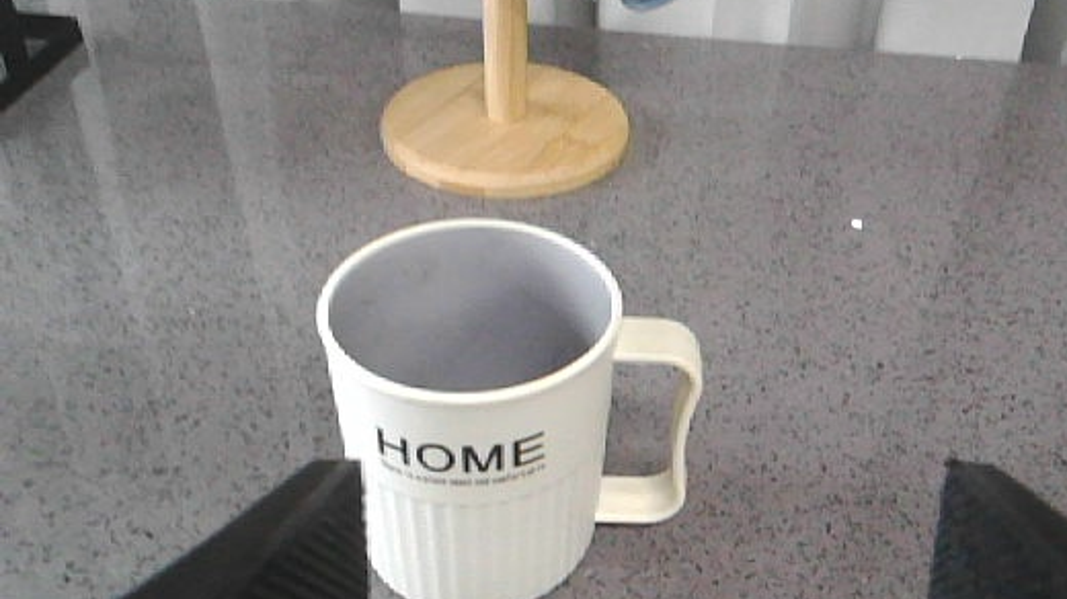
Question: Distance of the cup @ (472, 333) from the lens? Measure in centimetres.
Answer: 33.6

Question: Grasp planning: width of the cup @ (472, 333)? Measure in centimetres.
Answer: 10.1

